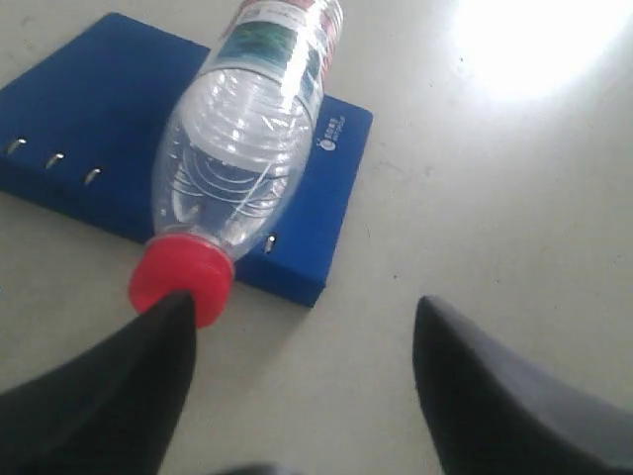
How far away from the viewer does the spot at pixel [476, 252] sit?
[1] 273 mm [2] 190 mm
[1]
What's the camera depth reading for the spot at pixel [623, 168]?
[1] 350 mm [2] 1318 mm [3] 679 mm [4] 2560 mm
[1]
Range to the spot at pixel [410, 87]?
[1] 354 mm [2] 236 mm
[1]
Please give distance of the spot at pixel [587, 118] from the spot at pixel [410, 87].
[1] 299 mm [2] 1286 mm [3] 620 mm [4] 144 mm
[4]
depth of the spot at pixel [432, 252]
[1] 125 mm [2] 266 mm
[2]
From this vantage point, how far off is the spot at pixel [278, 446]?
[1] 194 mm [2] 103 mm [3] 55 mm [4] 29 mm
[1]
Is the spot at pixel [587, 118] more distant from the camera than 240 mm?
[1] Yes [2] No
[1]
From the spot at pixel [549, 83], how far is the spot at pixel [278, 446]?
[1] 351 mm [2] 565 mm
[1]
